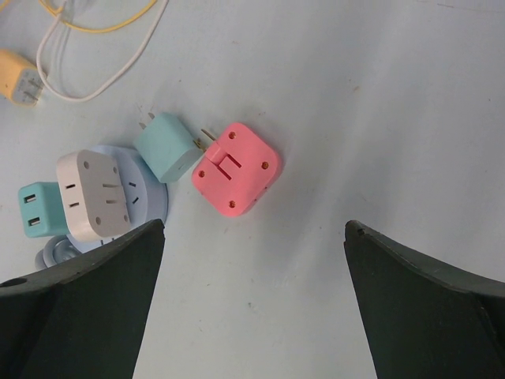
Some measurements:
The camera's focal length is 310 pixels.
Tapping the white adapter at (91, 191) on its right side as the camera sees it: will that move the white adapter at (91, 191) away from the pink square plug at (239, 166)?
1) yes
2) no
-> 1)
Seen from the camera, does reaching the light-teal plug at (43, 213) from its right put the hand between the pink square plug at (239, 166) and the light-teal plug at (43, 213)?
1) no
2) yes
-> 2)
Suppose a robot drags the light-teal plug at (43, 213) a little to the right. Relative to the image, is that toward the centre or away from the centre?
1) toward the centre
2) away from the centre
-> 1)
